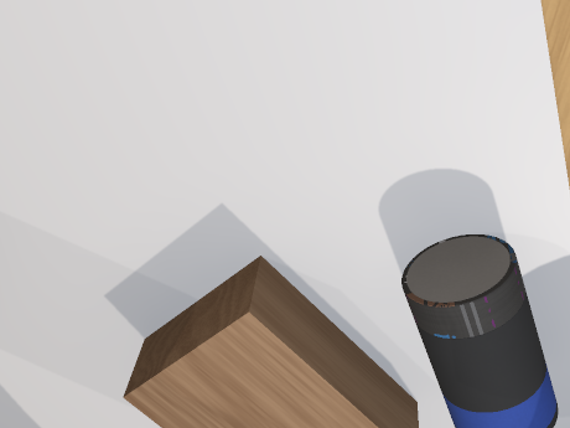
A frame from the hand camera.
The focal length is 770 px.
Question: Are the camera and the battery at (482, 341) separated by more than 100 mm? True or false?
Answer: True

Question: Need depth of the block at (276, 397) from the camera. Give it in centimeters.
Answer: Approx. 24.0 cm

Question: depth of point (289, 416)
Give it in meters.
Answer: Approx. 0.243 m

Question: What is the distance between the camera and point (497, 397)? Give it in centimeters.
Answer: Approx. 22.5 cm

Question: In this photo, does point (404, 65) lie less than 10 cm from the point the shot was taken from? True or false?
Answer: False

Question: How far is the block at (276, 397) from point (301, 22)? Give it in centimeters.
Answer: Approx. 11.3 cm

